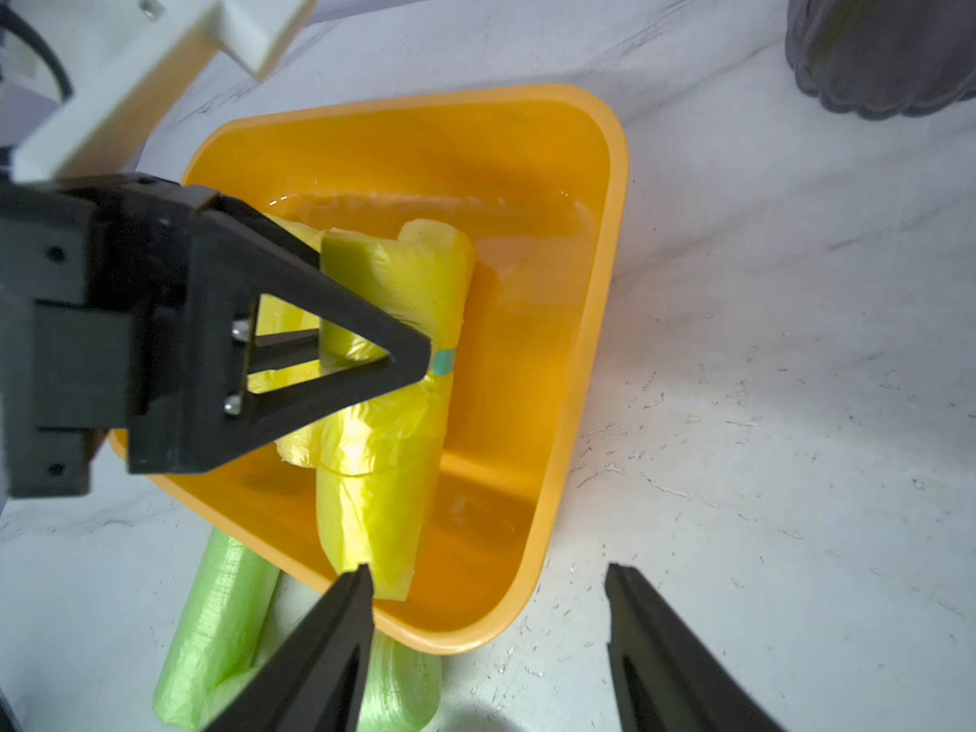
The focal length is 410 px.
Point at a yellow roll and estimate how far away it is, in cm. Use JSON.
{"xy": [412, 276], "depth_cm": 16.3}
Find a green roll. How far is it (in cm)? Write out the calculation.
Location: (216, 636)
Endpoints: (179, 621), (255, 649)
Size in the image = √((255 - 179)² + (649 - 621)²) = 81 px
Actual size ≈ 5.0 cm
Distance = focal length · actual size / size in the image = 410 · 5.0 / 81 = 25.3 cm
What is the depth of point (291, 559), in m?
0.203
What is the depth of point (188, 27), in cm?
10.7
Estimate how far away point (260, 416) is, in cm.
12.4
